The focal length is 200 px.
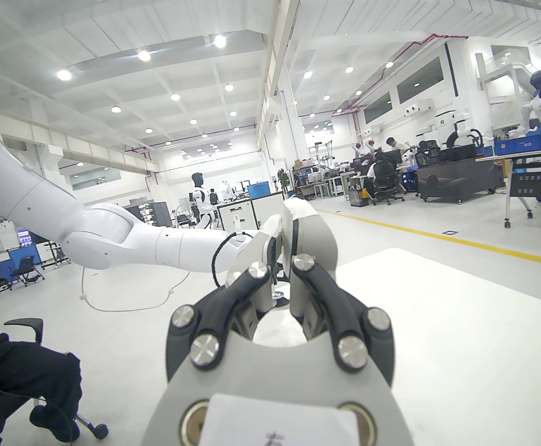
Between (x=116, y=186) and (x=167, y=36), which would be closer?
(x=167, y=36)

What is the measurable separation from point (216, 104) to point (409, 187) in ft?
19.174

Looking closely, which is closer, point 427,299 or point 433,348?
point 433,348

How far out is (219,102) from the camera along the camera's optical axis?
574.6 centimetres

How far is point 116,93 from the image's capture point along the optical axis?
4.276 m

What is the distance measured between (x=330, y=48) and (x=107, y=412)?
6.237m

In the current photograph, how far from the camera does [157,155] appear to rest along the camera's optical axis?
7417mm

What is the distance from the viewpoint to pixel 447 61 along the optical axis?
4.649 m

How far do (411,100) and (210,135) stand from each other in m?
6.734

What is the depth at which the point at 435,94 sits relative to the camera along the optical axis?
5199 mm

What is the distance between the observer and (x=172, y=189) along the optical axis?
24.705 feet

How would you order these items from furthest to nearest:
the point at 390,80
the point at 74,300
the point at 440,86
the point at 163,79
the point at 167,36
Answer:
1. the point at 390,80
2. the point at 440,86
3. the point at 163,79
4. the point at 167,36
5. the point at 74,300

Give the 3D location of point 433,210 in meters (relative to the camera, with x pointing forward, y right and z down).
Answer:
(3.306, 2.752, -0.081)

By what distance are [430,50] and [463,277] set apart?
7.549m

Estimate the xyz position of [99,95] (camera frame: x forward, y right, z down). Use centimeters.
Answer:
(419.6, -387.7, -272.1)

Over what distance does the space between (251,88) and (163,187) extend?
4775 millimetres

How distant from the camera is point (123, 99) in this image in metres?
4.544

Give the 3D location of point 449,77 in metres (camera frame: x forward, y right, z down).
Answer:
(4.730, 4.569, -3.556)

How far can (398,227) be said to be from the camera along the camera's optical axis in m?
2.953

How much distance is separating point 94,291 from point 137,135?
550.8 cm

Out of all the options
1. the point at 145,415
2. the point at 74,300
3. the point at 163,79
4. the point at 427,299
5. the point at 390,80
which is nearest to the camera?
the point at 427,299

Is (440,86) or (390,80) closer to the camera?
(440,86)

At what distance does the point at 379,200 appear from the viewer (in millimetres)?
5084
